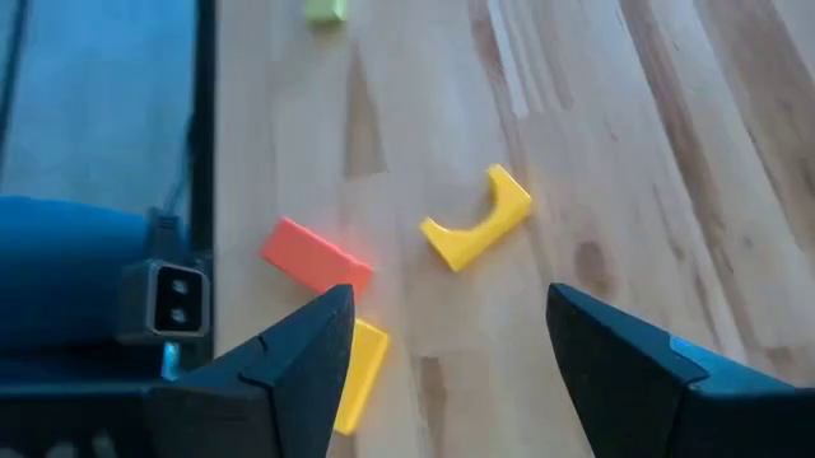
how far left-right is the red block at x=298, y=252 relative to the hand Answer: left: 82 millimeters
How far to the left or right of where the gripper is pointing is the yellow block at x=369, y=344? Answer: left: 38 millimeters
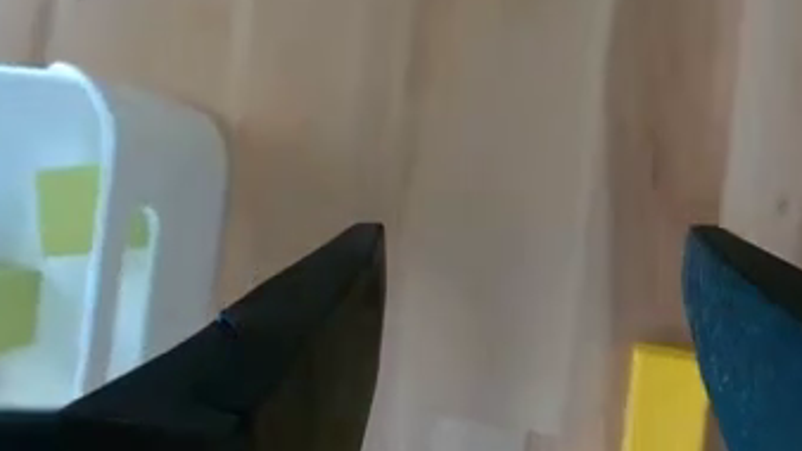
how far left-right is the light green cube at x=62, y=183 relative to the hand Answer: left: 156 millimeters
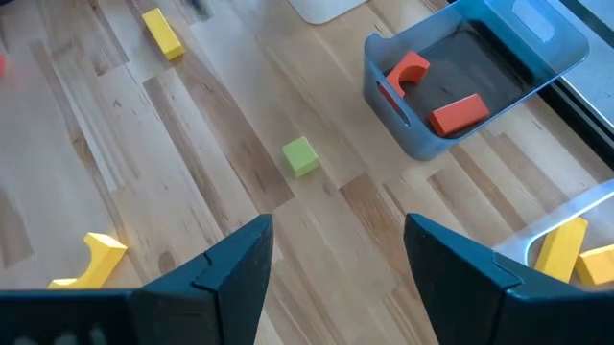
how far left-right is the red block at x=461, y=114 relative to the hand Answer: right: 162 millimeters
